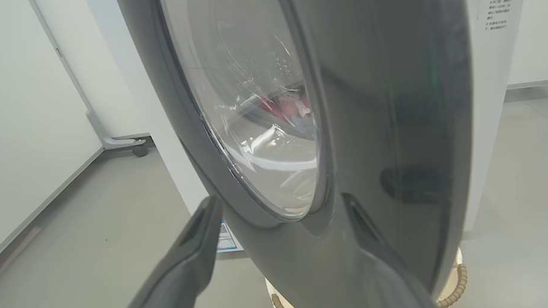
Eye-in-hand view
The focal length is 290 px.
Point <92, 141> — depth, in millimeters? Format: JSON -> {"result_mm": 1128}
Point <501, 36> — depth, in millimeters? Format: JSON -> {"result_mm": 384}
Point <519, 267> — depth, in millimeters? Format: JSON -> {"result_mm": 507}
